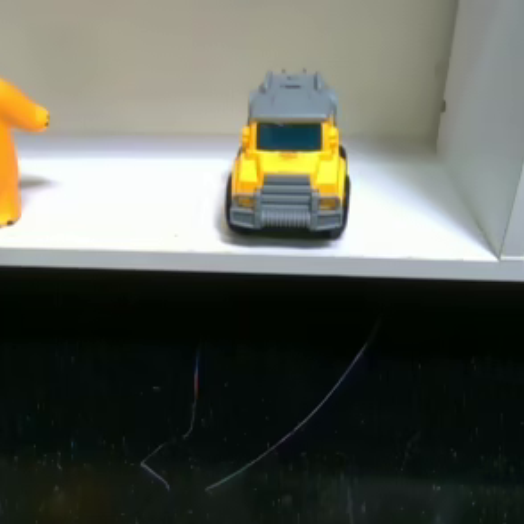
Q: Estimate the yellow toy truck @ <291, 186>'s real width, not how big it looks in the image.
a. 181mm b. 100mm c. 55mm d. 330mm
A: c.
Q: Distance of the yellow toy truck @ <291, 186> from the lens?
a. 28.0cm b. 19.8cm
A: a.
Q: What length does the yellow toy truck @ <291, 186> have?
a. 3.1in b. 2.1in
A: a.
